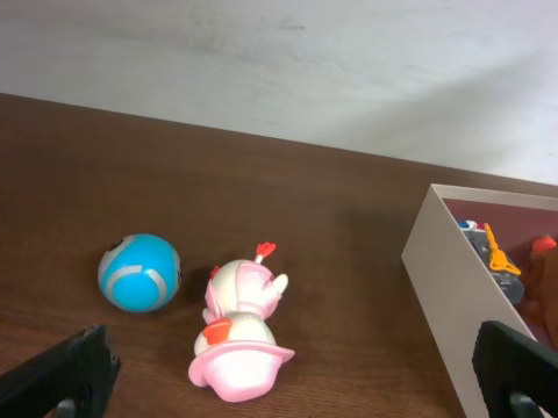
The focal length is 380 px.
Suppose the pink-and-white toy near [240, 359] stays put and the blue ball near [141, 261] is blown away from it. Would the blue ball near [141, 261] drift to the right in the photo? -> no
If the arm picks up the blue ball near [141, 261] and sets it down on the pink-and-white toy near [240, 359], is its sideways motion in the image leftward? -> no
